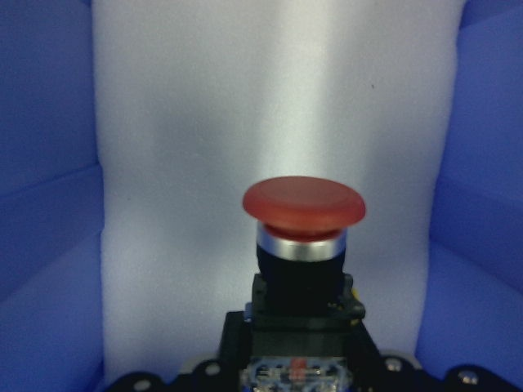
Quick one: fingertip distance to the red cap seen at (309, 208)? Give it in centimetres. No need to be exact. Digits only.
7
